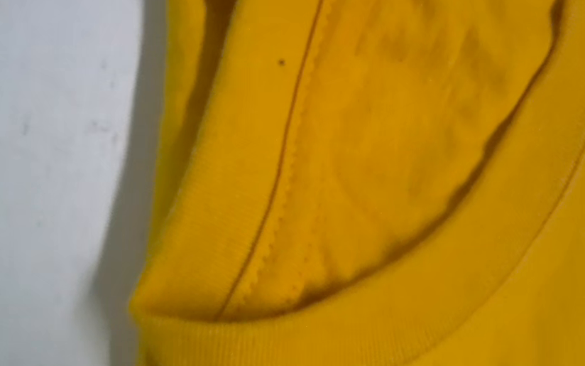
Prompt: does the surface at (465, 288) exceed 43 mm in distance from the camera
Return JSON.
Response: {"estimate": true}

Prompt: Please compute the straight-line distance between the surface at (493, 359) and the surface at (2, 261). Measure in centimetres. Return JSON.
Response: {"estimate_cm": 10.3}

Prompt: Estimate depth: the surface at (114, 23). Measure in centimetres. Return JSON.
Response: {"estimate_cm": 8.6}

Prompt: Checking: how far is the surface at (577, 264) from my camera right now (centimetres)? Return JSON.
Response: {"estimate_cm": 12.0}

